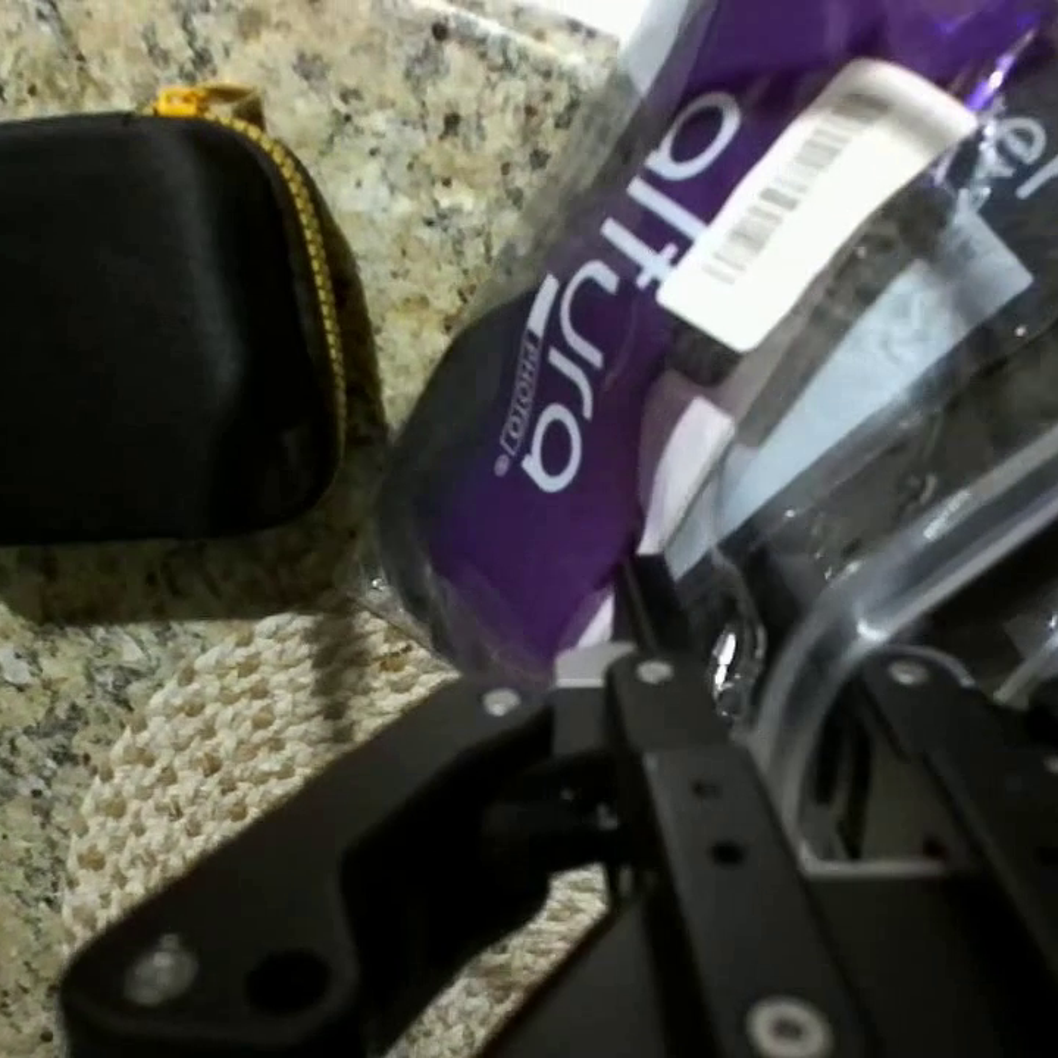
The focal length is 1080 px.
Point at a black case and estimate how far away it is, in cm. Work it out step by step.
Location: (36, 288)
Endpoints: (19, 124), (54, 541)
Apparent size = sqrt((54 - 19)**2 + (541 - 124)**2) = 418 px
Physical size ~ 9.2 cm
Depth = focal length * physical size / apparent size = 1080 * 9.2 / 418 = 23.8 cm
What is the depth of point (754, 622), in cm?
15.5
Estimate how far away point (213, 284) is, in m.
0.228
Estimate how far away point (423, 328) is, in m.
0.277
